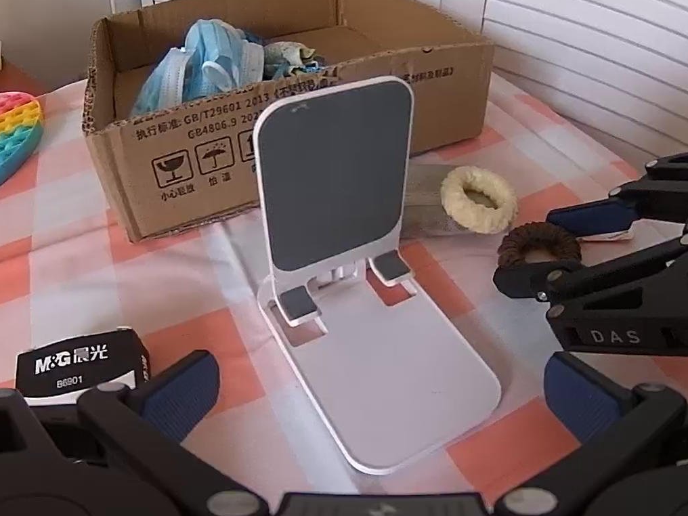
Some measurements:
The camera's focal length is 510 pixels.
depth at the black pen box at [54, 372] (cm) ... 18.0
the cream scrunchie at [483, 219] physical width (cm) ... 4.3
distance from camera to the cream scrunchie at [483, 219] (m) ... 0.257
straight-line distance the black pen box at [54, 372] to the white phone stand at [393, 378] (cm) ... 15.0
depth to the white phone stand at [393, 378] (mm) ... 211
